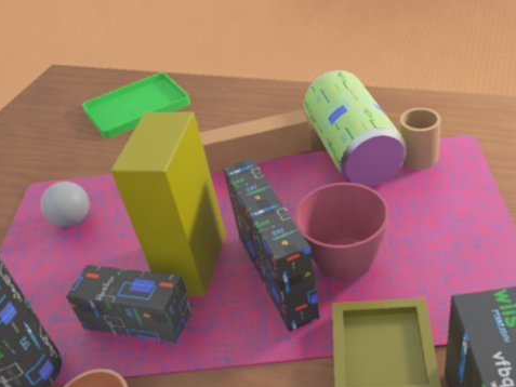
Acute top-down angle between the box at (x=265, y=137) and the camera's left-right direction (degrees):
11
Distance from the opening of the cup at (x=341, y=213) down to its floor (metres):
0.051
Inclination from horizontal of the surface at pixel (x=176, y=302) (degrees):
90
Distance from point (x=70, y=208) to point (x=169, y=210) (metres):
0.169
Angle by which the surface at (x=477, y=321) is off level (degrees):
0
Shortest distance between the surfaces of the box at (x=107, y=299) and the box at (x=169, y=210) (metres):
0.010
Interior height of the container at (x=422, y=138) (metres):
0.043
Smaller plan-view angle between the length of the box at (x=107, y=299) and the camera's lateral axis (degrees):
17
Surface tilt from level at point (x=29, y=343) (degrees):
90
